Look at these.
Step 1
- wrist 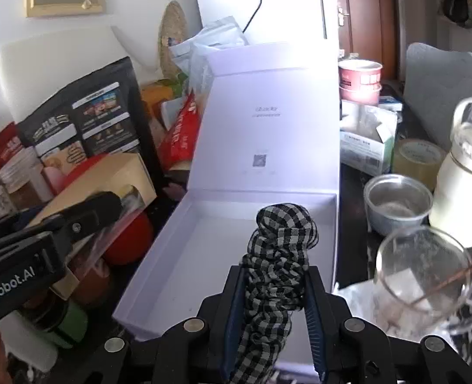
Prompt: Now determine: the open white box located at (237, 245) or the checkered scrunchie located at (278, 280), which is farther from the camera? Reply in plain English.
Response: Between the open white box located at (237, 245) and the checkered scrunchie located at (278, 280), the one lying at greater depth is the open white box.

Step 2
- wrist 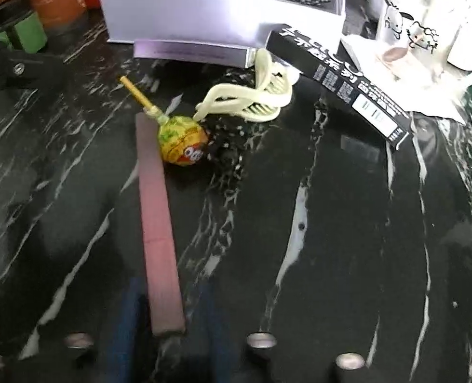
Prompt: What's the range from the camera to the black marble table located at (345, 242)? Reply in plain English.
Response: The black marble table located at (345, 242) appears at a camera distance of 14.6 centimetres.

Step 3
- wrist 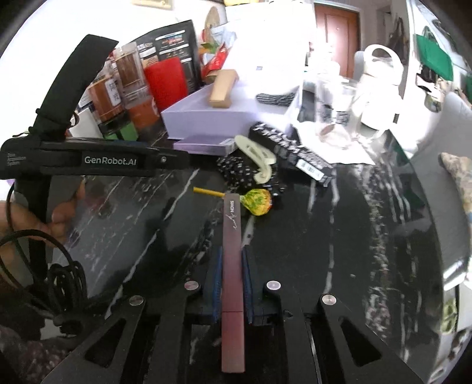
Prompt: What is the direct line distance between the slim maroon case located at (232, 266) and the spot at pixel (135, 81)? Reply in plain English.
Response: distance from the slim maroon case located at (232, 266) to the spot at pixel (135, 81) is roughly 41.5 centimetres

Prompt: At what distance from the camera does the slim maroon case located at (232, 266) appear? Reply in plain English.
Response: The distance from the camera to the slim maroon case located at (232, 266) is 10.5 centimetres.

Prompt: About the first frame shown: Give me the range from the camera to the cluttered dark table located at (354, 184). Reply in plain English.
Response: From where the picture was taken, the cluttered dark table located at (354, 184) is about 42.2 centimetres away.

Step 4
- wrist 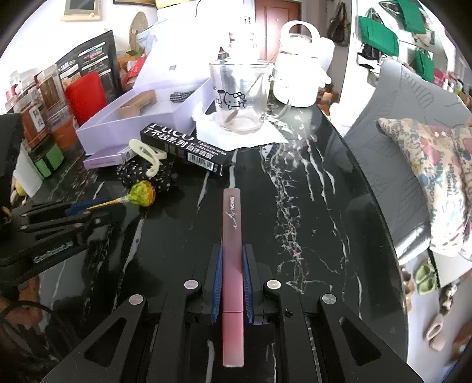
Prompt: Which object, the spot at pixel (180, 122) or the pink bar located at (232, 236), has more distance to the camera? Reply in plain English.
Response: In terms of distance to the camera, between the spot at pixel (180, 122) and the pink bar located at (232, 236) the larger belongs to the spot at pixel (180, 122).

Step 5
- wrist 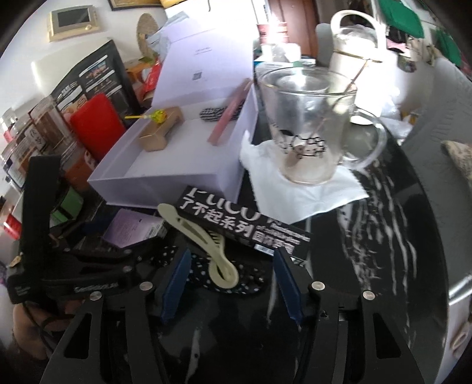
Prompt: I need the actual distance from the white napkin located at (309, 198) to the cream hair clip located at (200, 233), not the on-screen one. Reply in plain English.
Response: The real-world distance between the white napkin located at (309, 198) and the cream hair clip located at (200, 233) is approximately 11.2 centimetres.

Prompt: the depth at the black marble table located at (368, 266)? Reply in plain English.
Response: The camera is separated from the black marble table located at (368, 266) by 11.9 centimetres.

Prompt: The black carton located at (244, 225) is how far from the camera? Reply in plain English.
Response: Seen from the camera, the black carton located at (244, 225) lies at a depth of 14.0 centimetres.

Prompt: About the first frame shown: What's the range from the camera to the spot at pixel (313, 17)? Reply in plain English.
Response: The z-distance from the camera to the spot at pixel (313, 17) is 78.3 centimetres.

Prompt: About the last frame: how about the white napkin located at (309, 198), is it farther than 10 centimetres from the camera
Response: Yep

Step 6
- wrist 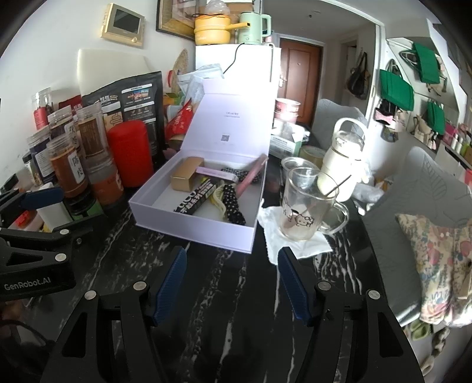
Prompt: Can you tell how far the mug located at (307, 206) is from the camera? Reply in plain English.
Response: The camera sees the mug located at (307, 206) at a depth of 24.0 centimetres.

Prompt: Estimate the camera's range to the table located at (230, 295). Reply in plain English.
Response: In camera coordinates, the table located at (230, 295) has a depth of 22.6 centimetres.

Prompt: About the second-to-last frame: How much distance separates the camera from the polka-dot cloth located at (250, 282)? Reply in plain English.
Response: As far as I can tell, the polka-dot cloth located at (250, 282) is 13.4 centimetres from the camera.

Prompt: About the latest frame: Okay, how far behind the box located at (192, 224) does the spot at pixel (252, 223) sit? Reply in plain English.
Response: The front-to-back separation from the box located at (192, 224) back to the spot at pixel (252, 223) is 5.9 centimetres.

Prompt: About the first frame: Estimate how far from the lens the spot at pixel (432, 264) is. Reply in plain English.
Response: The depth at the spot at pixel (432, 264) is 17.9 centimetres.

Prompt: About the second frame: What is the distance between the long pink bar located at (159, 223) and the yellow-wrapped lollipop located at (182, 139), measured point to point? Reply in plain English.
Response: Measured point to point, the long pink bar located at (159, 223) and the yellow-wrapped lollipop located at (182, 139) are 4.5 centimetres apart.

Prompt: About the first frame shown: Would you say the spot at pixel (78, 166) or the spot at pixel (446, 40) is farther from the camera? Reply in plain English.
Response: In terms of distance to the camera, between the spot at pixel (78, 166) and the spot at pixel (446, 40) the larger belongs to the spot at pixel (446, 40).

